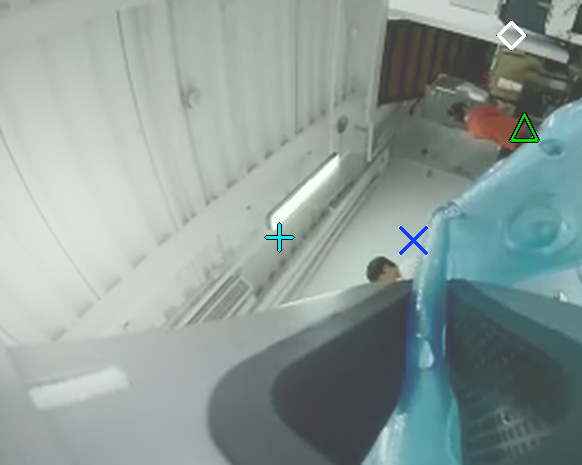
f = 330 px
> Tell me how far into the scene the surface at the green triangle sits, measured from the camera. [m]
It's roughly 2.40 metres from the lens.
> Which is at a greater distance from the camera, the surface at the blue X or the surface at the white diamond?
The surface at the blue X.
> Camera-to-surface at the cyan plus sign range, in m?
Looks like 4.14 metres.
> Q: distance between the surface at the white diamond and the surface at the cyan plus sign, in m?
About 3.69 metres.
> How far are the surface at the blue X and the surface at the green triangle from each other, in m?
2.52 metres or so.
